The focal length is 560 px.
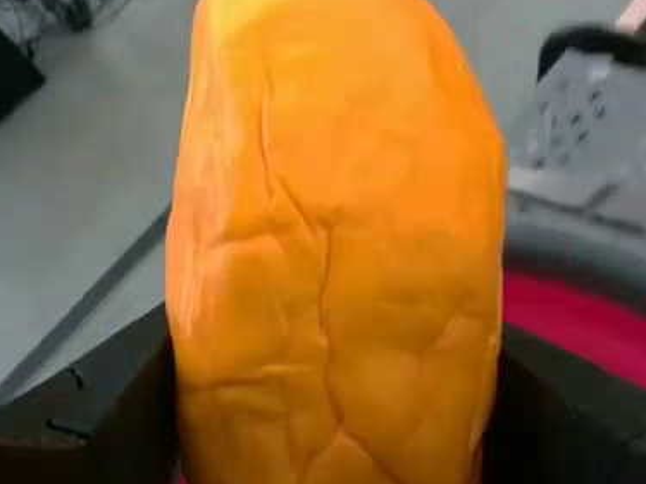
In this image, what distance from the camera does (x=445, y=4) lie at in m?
1.805

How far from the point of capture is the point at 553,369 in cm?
7.9

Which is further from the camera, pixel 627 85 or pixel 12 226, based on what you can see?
pixel 12 226

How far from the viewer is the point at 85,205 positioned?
6.080 feet

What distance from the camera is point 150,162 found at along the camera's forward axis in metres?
1.853

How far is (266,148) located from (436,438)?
45mm

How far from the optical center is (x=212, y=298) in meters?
0.075

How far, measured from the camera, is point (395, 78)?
0.077 meters

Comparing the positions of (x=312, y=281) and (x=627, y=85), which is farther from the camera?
(x=627, y=85)

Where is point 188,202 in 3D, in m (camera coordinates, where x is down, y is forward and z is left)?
(-0.006, 0.087, 0.021)

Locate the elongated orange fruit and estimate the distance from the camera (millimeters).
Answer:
(333, 236), 73 millimeters

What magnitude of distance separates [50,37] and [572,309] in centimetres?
287.1

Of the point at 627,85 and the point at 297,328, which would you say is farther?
the point at 627,85

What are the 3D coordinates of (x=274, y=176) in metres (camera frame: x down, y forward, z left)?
(-0.009, 0.074, 0.007)

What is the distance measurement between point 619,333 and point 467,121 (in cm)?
12.7

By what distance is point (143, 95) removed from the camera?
6.737ft

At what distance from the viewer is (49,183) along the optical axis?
6.468ft

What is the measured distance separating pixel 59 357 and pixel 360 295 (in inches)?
67.91
